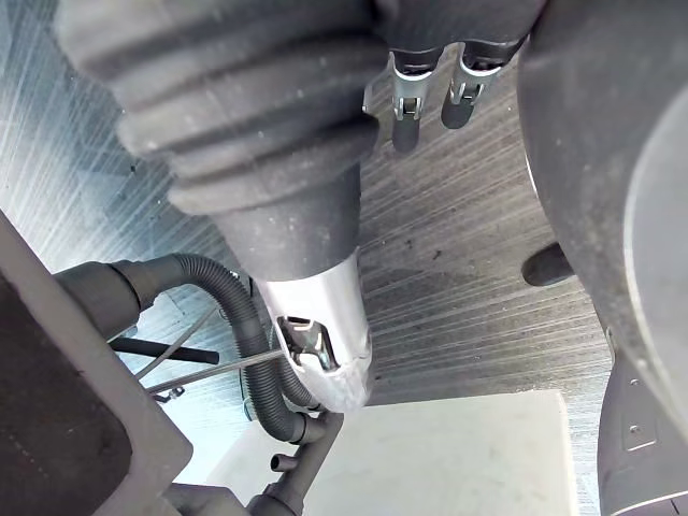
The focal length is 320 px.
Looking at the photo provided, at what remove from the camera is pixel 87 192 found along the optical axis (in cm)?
107.7

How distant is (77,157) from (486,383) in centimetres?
135.0

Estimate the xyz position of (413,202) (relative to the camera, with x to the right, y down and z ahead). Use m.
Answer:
(0.154, -0.135, 0.654)

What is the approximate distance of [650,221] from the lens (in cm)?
6.4

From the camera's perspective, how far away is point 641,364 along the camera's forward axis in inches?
3.21

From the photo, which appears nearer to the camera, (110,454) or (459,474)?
(110,454)

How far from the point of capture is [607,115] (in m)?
0.067

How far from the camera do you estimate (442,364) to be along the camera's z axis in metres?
0.771

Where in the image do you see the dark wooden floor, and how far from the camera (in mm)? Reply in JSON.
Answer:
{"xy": [462, 247], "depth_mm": 650}

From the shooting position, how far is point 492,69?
0.394ft

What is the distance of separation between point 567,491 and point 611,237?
0.697m

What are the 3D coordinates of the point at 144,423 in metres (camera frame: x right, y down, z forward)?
(-0.141, 0.113, 0.238)

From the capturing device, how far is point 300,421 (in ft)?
1.796

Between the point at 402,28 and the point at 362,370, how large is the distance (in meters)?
0.072

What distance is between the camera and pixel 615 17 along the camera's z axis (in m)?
0.061

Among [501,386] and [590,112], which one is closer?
[590,112]

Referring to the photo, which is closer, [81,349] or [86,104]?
[81,349]

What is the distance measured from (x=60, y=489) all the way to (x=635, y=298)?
27.4 centimetres
